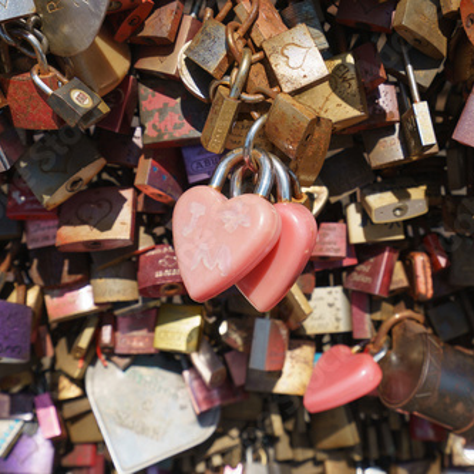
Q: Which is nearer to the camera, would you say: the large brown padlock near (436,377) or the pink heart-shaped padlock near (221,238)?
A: Pretty sure it's the pink heart-shaped padlock.
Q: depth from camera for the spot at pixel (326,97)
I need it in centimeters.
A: 27.3 cm, roughly.
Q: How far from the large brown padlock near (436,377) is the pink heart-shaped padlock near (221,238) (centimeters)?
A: About 16.7 cm.
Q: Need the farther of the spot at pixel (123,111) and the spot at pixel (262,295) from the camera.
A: Farther: the spot at pixel (123,111)
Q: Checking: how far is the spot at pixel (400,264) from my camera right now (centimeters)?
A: The spot at pixel (400,264) sits about 34.4 cm away.
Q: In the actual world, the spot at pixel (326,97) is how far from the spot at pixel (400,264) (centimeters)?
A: Somewhere around 11.8 cm.
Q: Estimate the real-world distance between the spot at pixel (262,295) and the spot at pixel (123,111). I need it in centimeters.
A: Roughly 12.7 cm in a straight line.
